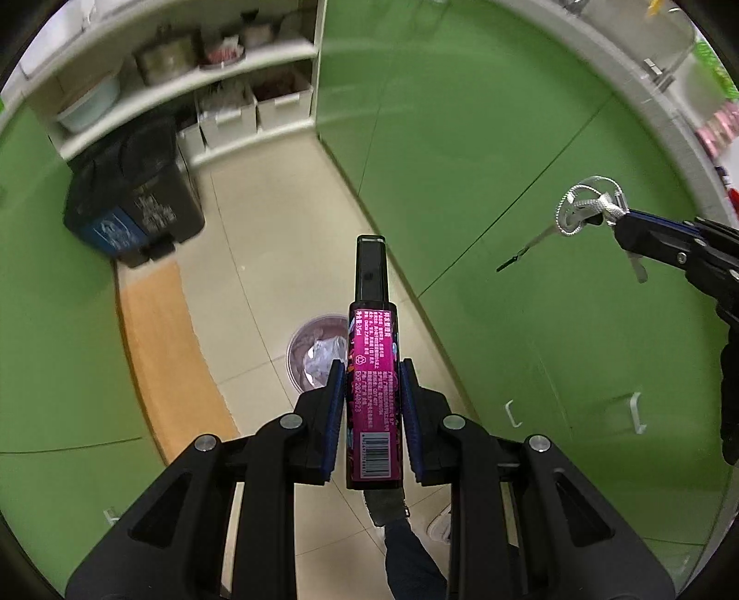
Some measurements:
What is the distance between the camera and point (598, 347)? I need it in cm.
About 31.5 cm.
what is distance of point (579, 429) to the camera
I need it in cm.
About 38.6 cm.
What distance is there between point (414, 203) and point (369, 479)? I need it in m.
About 0.633 m.
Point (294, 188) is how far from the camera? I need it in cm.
About 95.5 cm.
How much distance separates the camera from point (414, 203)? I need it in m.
About 0.640 m.
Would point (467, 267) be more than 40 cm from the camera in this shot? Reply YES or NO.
YES.
